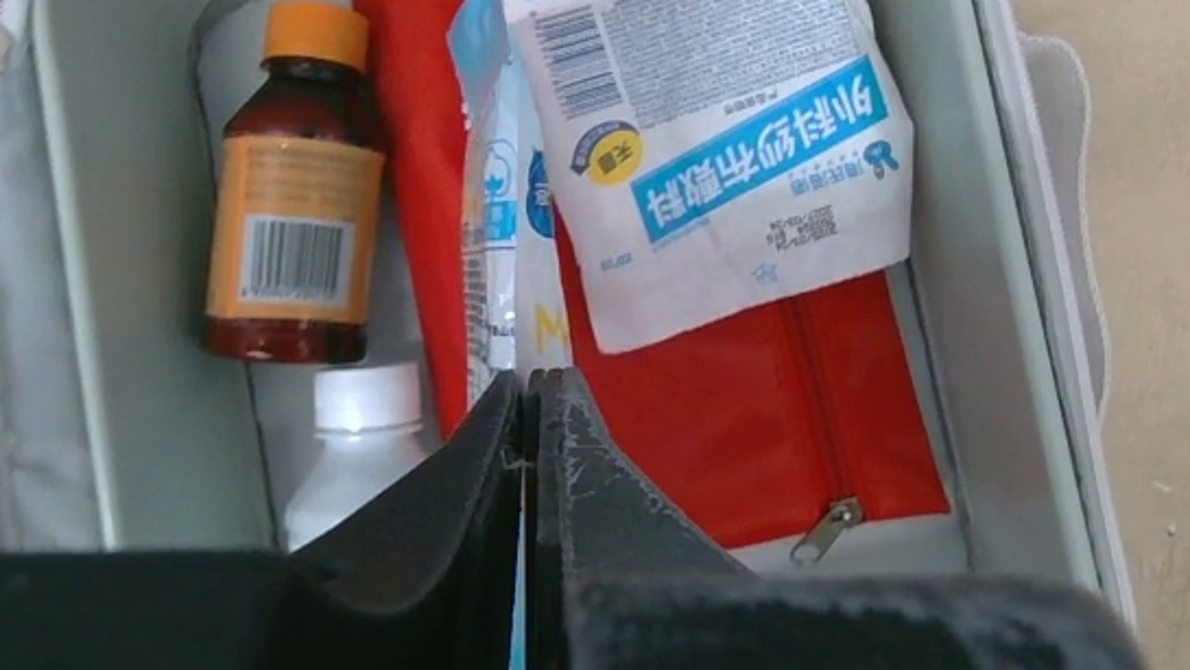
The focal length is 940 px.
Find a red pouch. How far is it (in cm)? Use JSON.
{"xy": [760, 409], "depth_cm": 25.4}
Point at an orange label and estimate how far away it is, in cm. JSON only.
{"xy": [298, 184], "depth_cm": 24.6}
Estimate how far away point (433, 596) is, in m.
0.062
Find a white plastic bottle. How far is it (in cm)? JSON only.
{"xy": [370, 407], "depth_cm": 25.0}
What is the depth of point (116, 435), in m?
0.220
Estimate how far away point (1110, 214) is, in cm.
27.8
